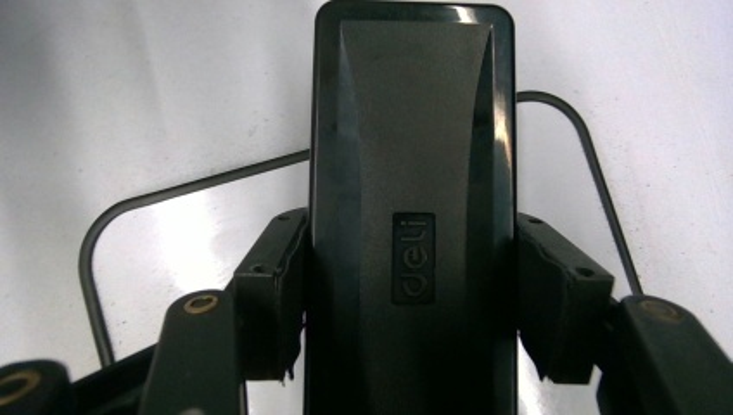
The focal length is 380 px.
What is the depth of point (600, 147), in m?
0.13
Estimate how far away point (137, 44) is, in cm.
11.8
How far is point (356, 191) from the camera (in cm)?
7.9
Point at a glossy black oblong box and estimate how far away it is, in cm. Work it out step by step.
Pixel: (410, 303)
Edge pixels: (310, 208), (514, 208)
Apparent size = 514 − 310 = 204 px
True size ≈ 4.3 cm
Distance from the camera = focal length × true size ÷ apparent size = 380 × 4.3 ÷ 204 = 8.0 cm
